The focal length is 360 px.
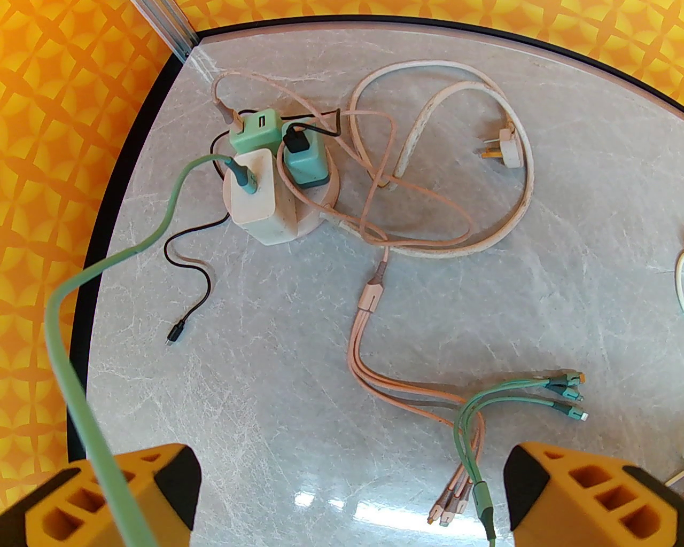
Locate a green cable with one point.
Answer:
(133, 251)

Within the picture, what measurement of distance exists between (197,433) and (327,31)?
46.7 centimetres

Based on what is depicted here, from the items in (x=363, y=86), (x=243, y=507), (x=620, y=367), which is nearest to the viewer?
(x=620, y=367)

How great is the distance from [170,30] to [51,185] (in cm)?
27.9

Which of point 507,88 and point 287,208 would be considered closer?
point 287,208

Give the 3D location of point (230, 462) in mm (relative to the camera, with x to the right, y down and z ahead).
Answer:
(-103, 163, 288)

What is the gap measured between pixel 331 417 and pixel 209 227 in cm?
20.8

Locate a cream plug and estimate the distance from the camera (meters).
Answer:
[257,197], 0.227 meters

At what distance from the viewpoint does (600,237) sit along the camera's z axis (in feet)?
0.852

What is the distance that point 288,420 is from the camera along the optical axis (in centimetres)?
28.5

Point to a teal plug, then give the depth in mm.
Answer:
(305, 161), 240 mm

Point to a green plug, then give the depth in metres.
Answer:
(255, 134), 0.243 metres

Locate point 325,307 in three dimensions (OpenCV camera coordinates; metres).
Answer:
(-0.013, 0.018, 0.294)

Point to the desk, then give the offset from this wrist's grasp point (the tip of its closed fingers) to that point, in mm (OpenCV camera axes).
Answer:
(267,374), offset (-58, 29, 203)

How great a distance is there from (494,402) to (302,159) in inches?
9.28

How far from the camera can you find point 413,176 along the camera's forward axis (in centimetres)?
29.9

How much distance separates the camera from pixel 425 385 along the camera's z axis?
27.1cm

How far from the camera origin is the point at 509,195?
0.923 ft

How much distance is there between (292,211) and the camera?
26.7 centimetres

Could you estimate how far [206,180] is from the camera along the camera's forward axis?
1.105 feet

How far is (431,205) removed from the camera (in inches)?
11.51

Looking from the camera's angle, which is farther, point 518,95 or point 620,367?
point 518,95
